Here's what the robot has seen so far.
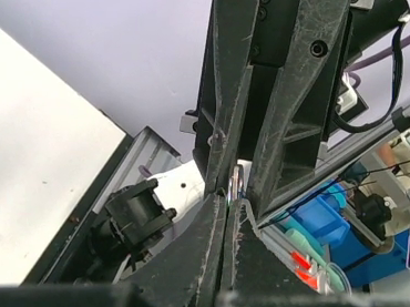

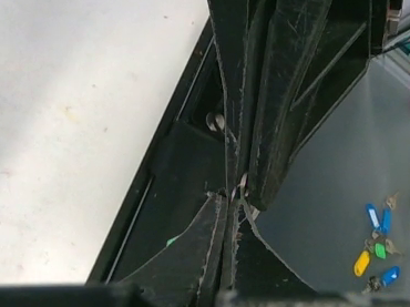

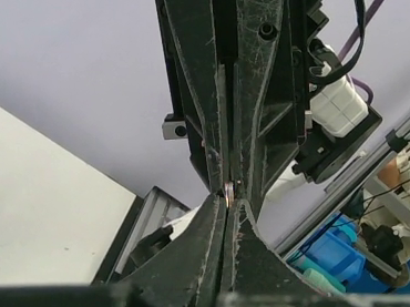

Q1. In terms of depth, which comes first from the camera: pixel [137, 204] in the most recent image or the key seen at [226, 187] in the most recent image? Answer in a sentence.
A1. Measured from the camera, the closer of pixel [137, 204] in the most recent image and the key seen at [226, 187] in the most recent image is the key seen at [226, 187] in the most recent image.

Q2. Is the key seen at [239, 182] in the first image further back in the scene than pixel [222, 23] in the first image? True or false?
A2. False

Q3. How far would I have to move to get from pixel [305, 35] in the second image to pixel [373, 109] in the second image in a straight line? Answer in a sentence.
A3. Taking depth into account, pixel [305, 35] in the second image and pixel [373, 109] in the second image are 755 mm apart.

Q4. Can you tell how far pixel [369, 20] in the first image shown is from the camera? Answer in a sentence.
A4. Measured from the camera, pixel [369, 20] in the first image shown is 270 mm away.

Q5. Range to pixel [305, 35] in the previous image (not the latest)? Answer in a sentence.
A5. Pixel [305, 35] in the previous image (not the latest) is at a depth of 131 mm.

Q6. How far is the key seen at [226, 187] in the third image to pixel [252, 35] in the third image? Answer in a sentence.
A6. The estimated distance from pixel [252, 35] in the third image to the key seen at [226, 187] in the third image is 66 mm.

